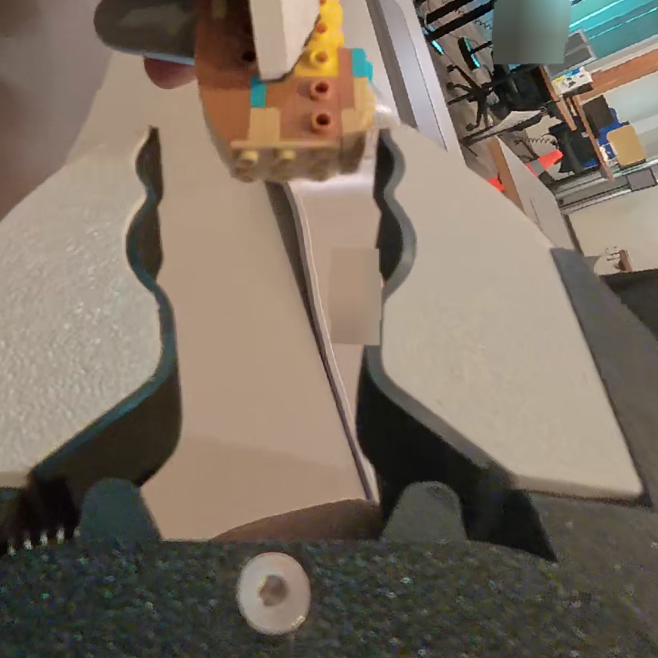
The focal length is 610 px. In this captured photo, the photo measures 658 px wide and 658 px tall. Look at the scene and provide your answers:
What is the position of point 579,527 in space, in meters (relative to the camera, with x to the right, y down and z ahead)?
(0.023, 0.017, 0.068)

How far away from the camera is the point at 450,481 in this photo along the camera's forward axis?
0.244ft

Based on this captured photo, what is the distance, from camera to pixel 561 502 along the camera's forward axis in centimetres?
6.9

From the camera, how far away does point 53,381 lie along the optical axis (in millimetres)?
72

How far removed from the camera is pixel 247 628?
0.055 meters

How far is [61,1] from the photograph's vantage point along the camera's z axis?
20.3 centimetres

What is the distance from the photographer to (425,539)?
64 millimetres

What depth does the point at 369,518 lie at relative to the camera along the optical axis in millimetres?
277

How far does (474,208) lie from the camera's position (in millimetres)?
101

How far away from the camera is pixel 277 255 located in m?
0.298

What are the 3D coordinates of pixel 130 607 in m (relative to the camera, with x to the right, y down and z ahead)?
(-0.016, 0.021, 0.054)
